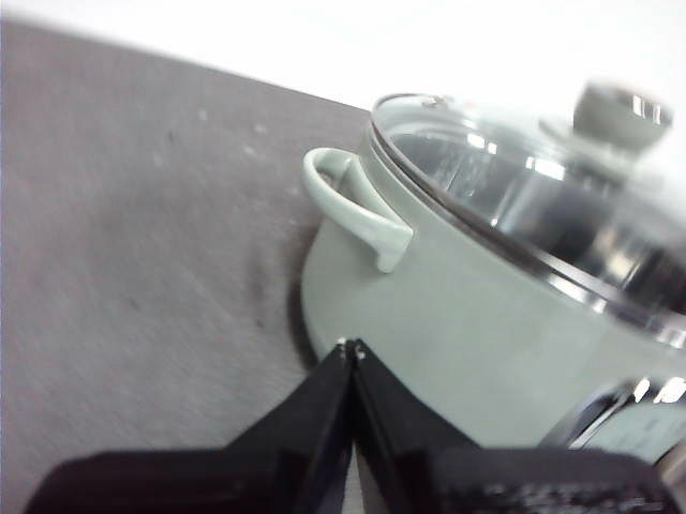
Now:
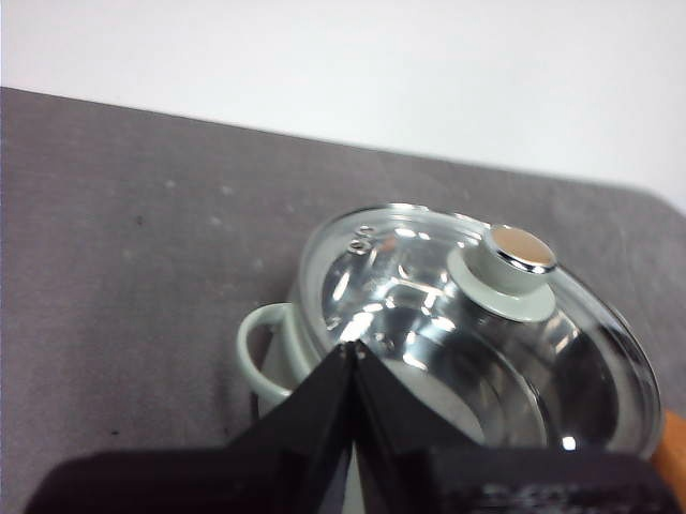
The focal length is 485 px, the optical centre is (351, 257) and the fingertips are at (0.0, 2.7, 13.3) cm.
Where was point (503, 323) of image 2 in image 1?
[612, 187]
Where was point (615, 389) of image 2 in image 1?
out of view
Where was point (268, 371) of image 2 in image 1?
[314, 260]
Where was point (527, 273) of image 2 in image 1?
[645, 121]
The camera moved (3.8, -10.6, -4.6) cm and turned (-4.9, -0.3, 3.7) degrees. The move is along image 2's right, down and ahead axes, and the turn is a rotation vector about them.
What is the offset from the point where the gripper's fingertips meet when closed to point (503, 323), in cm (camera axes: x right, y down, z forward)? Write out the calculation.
In image 1: (612, 187)
Lens distortion: small
Corrected for the turn = (612, 187) rotated by (4.9, 0.3, -3.7) degrees = (613, 127)
Parallax in y = 127 - 323 = -196 px
Pixels from centre = 127 - 257 = -130 px
Depth = (focal length * move down - pixels from centre * move ahead) / parallax = (485 * (-10.6) - (-130) * (-4.6)) / (-196) = (-5141 - 598) / (-196) = -5739 / (-196) = 29.3 cm
Right of the camera = (x - centre x) * depth / focal length = (503 - 351) * 29.3 / 485 = 9.2 cm
Down from the camera = (y - centre y) * depth / focal length = (323 - 257) * 29.3 / 485 = 4.0 cm
Offset = (right, down, depth) - fingertips = (9.2, 4.0, 29.3) - (0.0, 2.7, 13.3) = (9.2, 1.3, 16.0) cm
Would closing now pinch that exact spot? no
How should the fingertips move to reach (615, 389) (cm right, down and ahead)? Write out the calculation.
In image 1: out of view, so can't triangulate
Depth by eye ~ 32.0 cm
Right of the camera ~ 17.3 cm
Down from the camera ~ 8.6 cm
Offset = (right, down, depth) - fingertips = (17.3, 8.6, 32.0) - (0.0, 2.7, 13.3) = (17.3, 5.9, 18.7) cm
Would closing now pinch that exact spot? no
